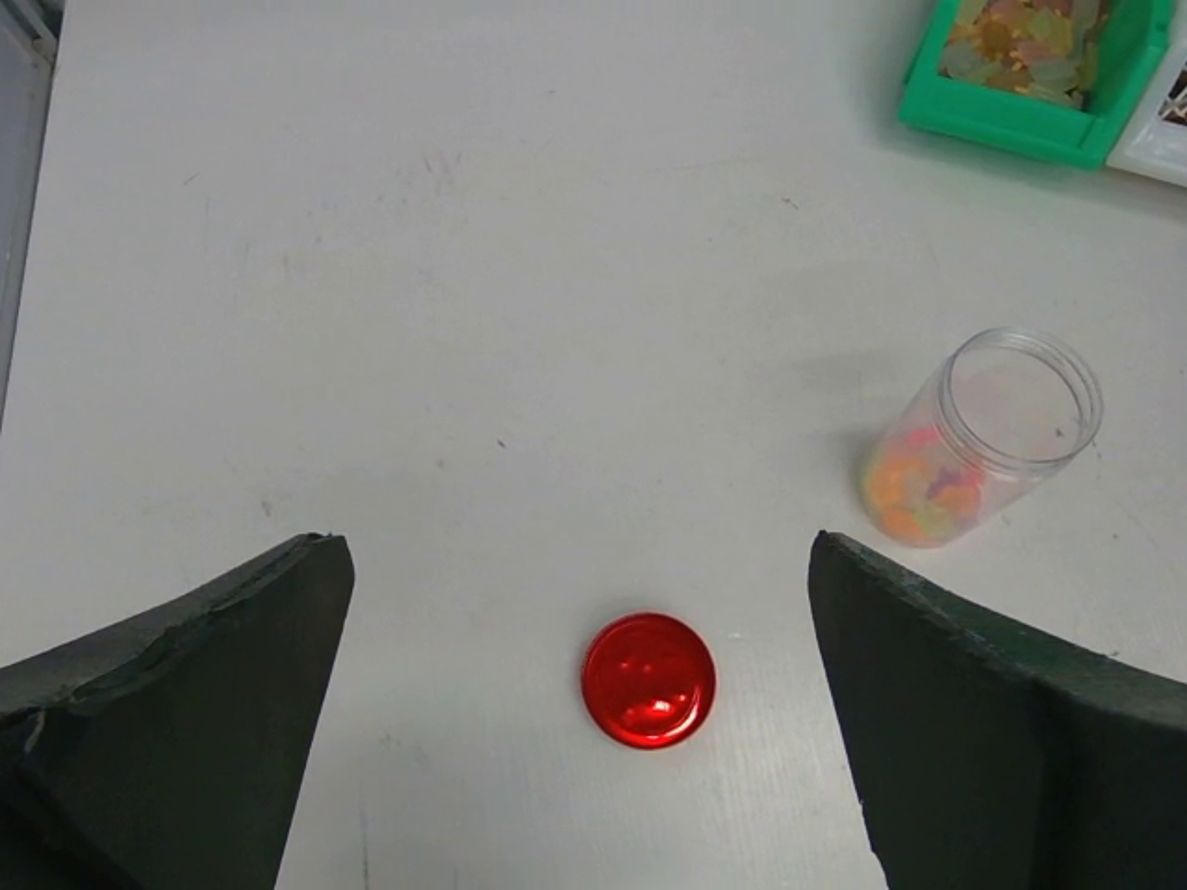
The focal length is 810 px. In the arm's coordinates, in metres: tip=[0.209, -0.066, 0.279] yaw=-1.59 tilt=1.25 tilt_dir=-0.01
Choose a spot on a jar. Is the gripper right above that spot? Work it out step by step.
Jar: pixel (982, 436)
Going straight down, the gripper lands at: (600, 683)
Error right in the image ≈ 0.152 m
Error up in the image ≈ 0.084 m
Image right, in the arm's axes = (cos(yaw), sin(yaw)) = (cos(-1.59), sin(-1.59)) = (-0.019, -1.000)
Image up, in the arm's axes = (-sin(yaw), cos(yaw)) = (1.000, -0.019)
Move = error right · image right + error up · image up = 0.152 · (-0.019, -1.000) + 0.084 · (1.000, -0.019) = (0.081, -0.154) m
New position = tip + move = (0.209, -0.066) + (0.081, -0.154) = (0.290, -0.220) m
Distance to move = √(0.081² + (-0.154)²) = 0.174 m
Lined up (within 0.02 m)? 0.174 ≥ 0.02, so no
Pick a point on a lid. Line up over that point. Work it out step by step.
Lid: pixel (648, 677)
Going straight down, the gripper lands at: (600, 683)
Error right in the image ≈ 0.023 m
Error up in the image ≈ 0.003 m
Image right, in the arm's axes = (cos(yaw), sin(yaw)) = (cos(-1.59), sin(-1.59)) = (-0.019, -1.000)
Image up, in the arm's axes = (-sin(yaw), cos(yaw)) = (1.000, -0.019)
Move = error right · image right + error up · image up = 0.023 · (-0.019, -1.000) + 0.003 · (1.000, -0.019) = (0.003, -0.023) m
New position = tip + move = (0.209, -0.066) + (0.003, -0.023) = (0.212, -0.089) m
Distance to move = √(0.003² + (-0.023)²) = 0.023 m
Lined up before moving (within 0.02 m)? 0.023 ≥ 0.02, so no
